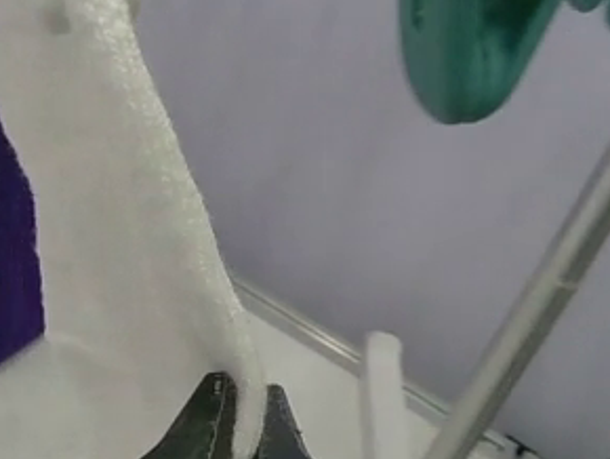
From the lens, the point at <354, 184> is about 68.6 centimeters away.
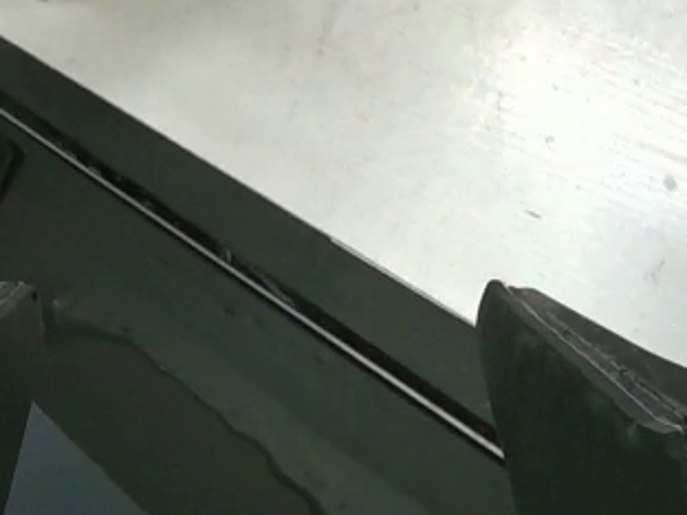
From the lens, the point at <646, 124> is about 37.5 centimeters away.
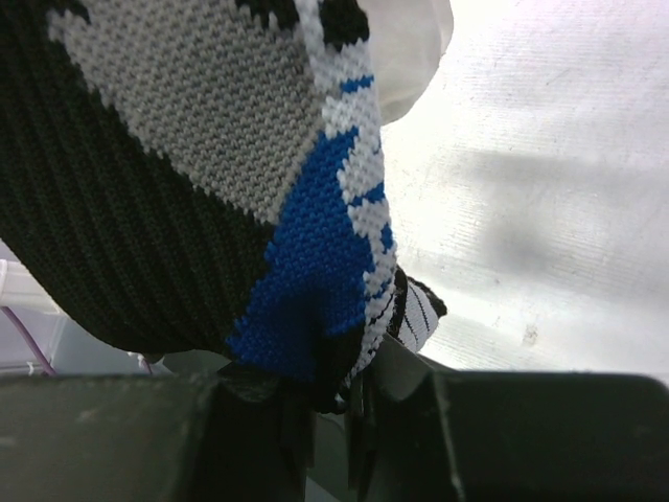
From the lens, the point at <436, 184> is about 42.8 centimeters away.
